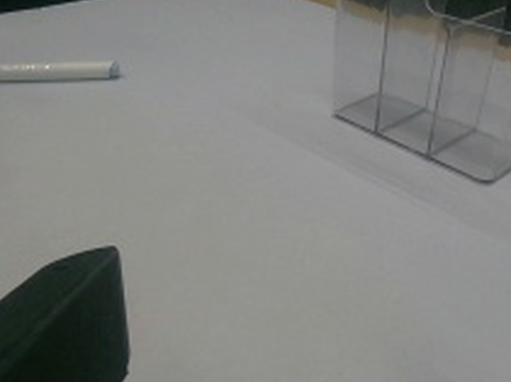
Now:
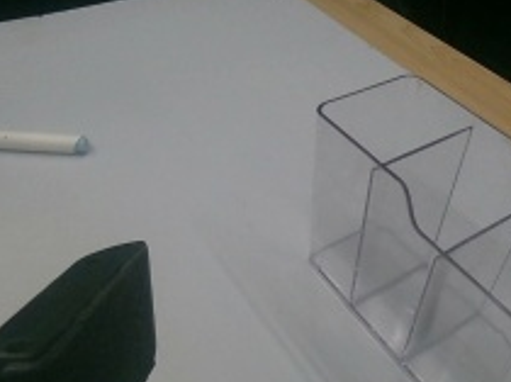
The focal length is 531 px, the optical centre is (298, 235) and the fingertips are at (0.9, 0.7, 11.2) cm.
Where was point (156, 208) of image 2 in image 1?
[193, 102]
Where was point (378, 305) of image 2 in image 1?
[401, 132]
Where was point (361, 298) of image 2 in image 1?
[386, 127]
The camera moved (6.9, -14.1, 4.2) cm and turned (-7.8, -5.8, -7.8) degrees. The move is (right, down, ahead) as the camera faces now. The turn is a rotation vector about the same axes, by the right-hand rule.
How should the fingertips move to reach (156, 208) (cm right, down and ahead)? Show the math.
Match in image 1: (193, 102)
Lens distortion: small
Corrected for the turn = (193, 102) rotated by (7.8, 5.8, 7.8) degrees = (269, 14)
Parallax in y = 14 - 208 = -194 px
Pixels from centre = 14 - 235 = -221 px
Depth = (focal length · move down - pixels from centre · move ahead) / parallax = (531 · (-14.1) - (-221) · 4.2) / (-194) = (-7487.1 - (-928.2)) / (-194) = -6558.9 / (-194) = 33.8 cm
Right of the camera = (x - centre x) · depth / focal length = (156 - 298) · 33.8 / 531 = -9.0 cm
Down from the camera = (y - centre y) · depth / focal length = (208 - 235) · 33.8 / 531 = -1.7 cm
From the fingertips = (right, down, depth) - fingertips = (-9.0, -1.7, 33.8) - (0.9, 0.7, 11.2) = (-9.9, -2.4, 22.6) cm
Would closing now pinch that exact spot? no
